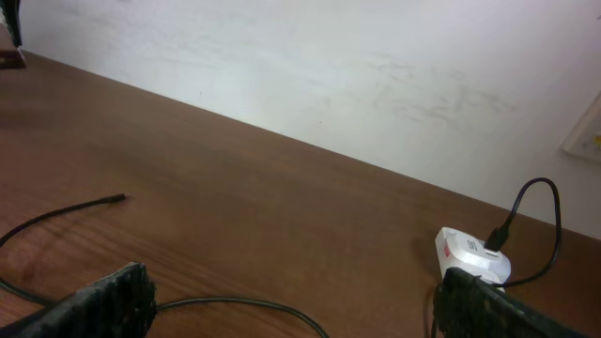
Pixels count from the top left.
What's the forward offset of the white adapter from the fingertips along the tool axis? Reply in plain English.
Depth-wise, along the approach, the white adapter lies in front of the fingers by 196 mm.
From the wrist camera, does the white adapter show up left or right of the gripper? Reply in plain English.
Relative to my fingers, the white adapter is on my right.
